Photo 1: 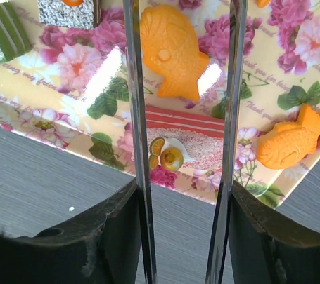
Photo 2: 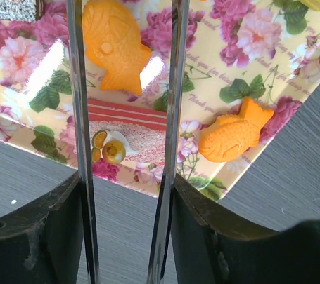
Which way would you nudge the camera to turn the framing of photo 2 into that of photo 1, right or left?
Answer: left
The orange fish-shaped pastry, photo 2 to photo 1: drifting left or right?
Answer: right
